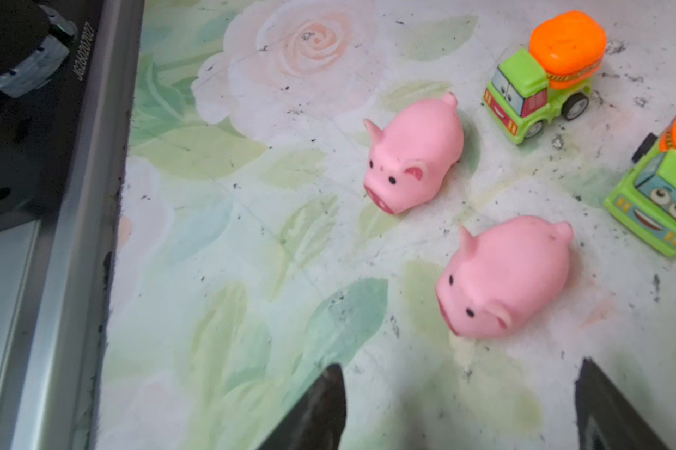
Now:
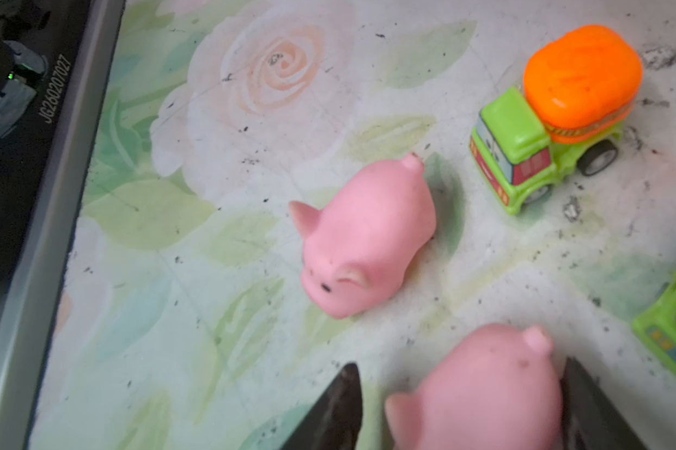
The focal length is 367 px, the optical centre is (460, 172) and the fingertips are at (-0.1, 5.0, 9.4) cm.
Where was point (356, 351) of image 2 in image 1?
[404, 240]
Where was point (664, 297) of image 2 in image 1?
[623, 180]
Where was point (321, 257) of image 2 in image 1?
[389, 157]
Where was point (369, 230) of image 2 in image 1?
[424, 140]
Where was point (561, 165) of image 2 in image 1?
[552, 106]
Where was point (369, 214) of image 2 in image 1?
[422, 130]
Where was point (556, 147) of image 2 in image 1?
[551, 91]
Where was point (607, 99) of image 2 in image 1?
[586, 55]
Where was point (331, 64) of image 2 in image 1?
[359, 41]
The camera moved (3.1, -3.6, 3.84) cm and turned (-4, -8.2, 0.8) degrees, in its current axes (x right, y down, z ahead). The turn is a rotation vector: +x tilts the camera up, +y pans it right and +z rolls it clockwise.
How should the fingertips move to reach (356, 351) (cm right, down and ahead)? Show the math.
Match in image 1: (404, 240)
Lens distortion: small
Without the rotation = (404, 240) rotated by (4, 8.2, -0.8) degrees = (458, 214)
Shift in y = 214 - 351 = -137 px
Pixels from centre = 214 - 172 = 42 px
Depth = (focal length * move down - pixels from centre * move ahead) / shift = (367 * (-3.6) - 42 * 3.84) / (-137) = (-1321.2 - 161.28) / (-137) = -1482.48 / (-137) = 10.8 cm
Right of the camera ≈ -3.1 cm
Down from the camera ≈ 4.9 cm
Offset = (right, down, depth) - fingertips = (-3.1, 4.9, 10.8) - (-0.1, 5.0, 9.4) = (-3.0, -0.1, 1.4) cm
If I closed now, would that point be between the fingertips? maybe
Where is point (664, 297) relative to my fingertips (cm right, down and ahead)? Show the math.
Match in image 1: (623, 180)
Lens distortion: small
Without the rotation = (623, 180) rotated by (4, 8.2, -0.8) degrees = (691, 151)
Shift in y = 151 - 297 = -146 px
Pixels from centre = 151 - 172 = -21 px
Depth = (focal length * move down - pixels from centre * move ahead) / shift = (367 * (-3.6) - (-21) * 3.84) / (-146) = (-1321.2 - (-80.64)) / (-146) = -1240.56 / (-146) = 8.5 cm
Right of the camera ≈ 4.7 cm
Down from the camera ≈ 2.7 cm
Offset = (right, down, depth) - fingertips = (4.7, 2.7, 8.5) - (-0.1, 5.0, 9.4) = (4.8, -2.3, -0.9) cm
If I closed now, would that point be between the fingertips? no
